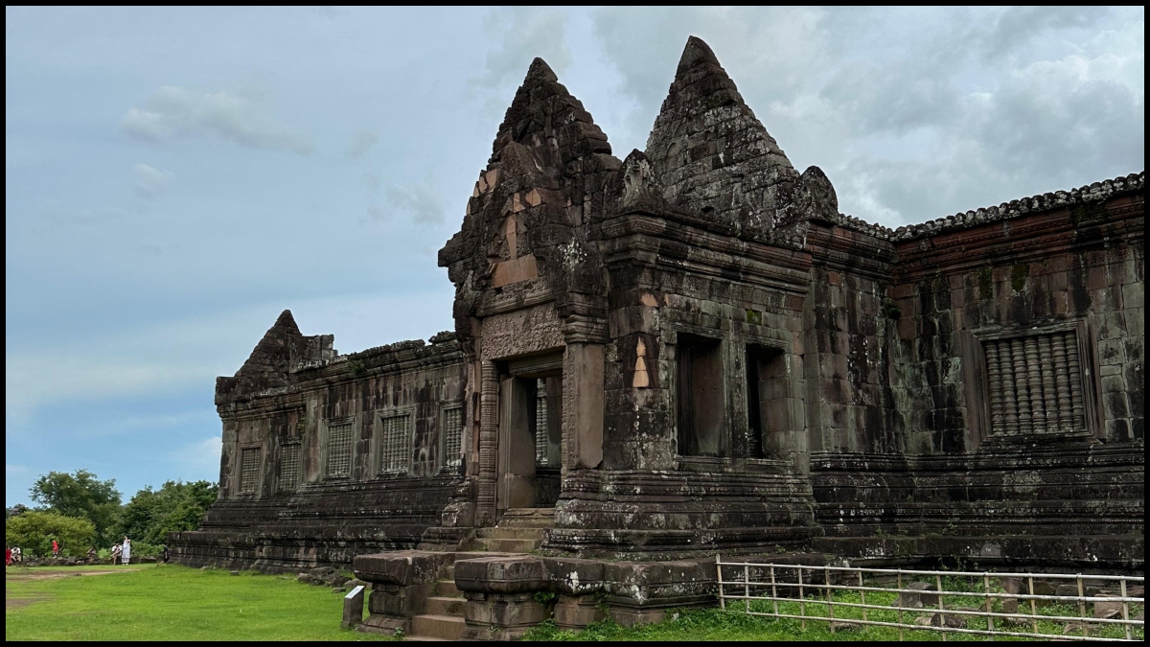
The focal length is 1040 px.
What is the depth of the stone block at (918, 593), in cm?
1001.6
